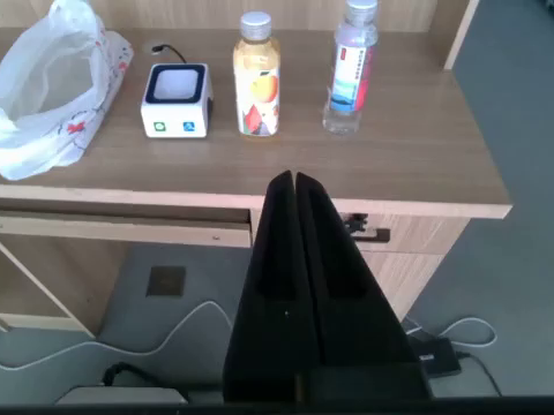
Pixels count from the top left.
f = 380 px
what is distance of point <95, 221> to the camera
The camera sees point <95, 221> at a depth of 599 mm.
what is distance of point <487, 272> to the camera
The camera sees point <487, 272> at a depth of 1276 mm.
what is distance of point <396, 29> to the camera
The camera sees point <396, 29> at a depth of 793 mm.
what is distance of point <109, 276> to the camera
The camera sees point <109, 276> at a depth of 1148 mm.
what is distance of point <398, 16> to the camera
The camera sees point <398, 16> at a depth of 774 mm.
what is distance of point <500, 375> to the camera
The camera sees point <500, 375> at a depth of 1089 mm.
